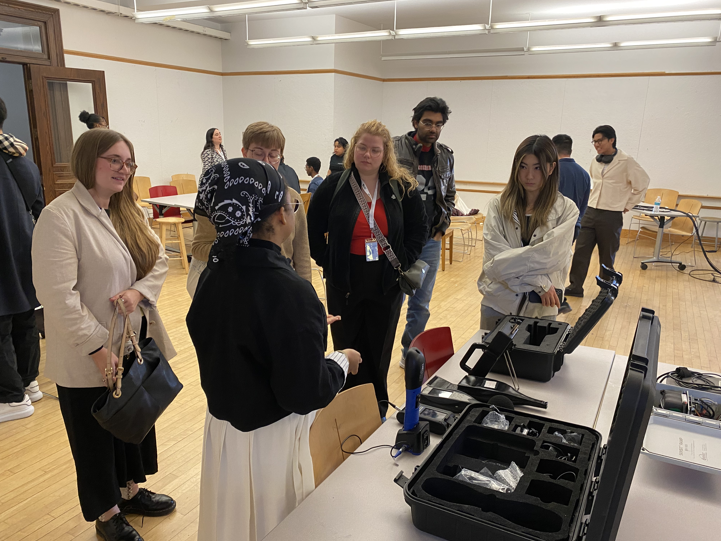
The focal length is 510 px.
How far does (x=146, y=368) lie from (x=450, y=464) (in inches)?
43.6

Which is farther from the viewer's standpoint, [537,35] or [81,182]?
[537,35]

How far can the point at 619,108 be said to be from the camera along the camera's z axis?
855 centimetres

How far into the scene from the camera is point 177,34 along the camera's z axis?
29.1 feet

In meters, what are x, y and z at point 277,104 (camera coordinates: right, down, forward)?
(-1.57, -3.13, 9.53)

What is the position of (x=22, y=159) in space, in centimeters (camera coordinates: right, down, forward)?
(-179, -59, 268)

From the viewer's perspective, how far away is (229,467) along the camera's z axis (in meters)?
1.41

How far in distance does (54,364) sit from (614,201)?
17.6ft

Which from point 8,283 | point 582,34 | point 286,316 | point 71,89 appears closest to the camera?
point 286,316

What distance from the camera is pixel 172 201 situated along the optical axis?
237 inches

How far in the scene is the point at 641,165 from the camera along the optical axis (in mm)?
8574

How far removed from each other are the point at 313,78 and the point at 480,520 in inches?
356

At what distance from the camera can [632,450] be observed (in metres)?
0.78

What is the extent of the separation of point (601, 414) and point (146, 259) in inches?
66.5

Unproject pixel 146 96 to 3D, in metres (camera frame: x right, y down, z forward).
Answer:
(-3.60, -2.91, 8.49)

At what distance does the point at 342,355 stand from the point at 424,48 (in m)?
9.45

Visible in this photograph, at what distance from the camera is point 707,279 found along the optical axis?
6507mm

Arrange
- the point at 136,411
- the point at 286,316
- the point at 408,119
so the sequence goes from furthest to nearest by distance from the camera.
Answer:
the point at 408,119, the point at 136,411, the point at 286,316

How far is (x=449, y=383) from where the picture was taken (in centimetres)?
168

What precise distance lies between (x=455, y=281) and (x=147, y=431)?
15.8ft

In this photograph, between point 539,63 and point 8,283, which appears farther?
point 539,63

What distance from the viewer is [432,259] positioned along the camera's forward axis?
3406mm

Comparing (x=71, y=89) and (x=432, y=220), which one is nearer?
(x=432, y=220)
